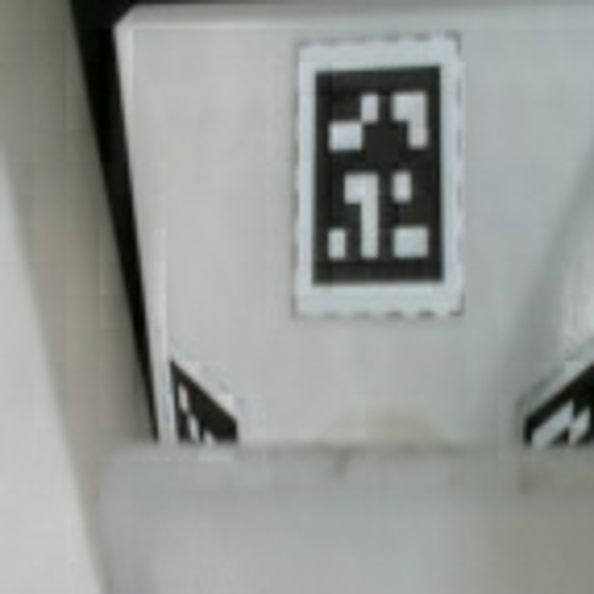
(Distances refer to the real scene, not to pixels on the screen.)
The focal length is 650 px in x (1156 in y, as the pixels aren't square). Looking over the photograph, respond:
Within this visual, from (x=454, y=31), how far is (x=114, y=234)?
64 millimetres

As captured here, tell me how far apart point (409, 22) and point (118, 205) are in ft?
0.188

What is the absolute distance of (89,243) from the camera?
0.372ft

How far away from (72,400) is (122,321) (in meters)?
0.010

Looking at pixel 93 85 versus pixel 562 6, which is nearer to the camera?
pixel 562 6

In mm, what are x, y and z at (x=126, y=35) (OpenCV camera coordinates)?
(-29, -25, 118)

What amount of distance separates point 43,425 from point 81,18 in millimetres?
42

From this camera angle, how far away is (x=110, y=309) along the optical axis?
0.378ft

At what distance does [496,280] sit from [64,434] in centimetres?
6.9

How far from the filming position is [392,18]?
0.353 ft

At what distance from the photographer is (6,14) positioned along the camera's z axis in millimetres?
99

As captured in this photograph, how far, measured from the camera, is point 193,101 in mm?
105

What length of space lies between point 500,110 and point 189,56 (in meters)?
0.050

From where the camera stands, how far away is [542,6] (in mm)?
102

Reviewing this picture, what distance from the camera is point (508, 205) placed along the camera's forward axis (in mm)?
104

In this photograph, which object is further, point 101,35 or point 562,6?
point 101,35

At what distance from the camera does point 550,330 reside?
10.6 cm

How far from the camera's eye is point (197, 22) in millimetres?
112

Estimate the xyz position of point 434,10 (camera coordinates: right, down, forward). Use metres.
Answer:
(0.022, -0.026, 0.106)

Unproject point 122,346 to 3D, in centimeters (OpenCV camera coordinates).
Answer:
(-3.0, 0.5, 11.4)
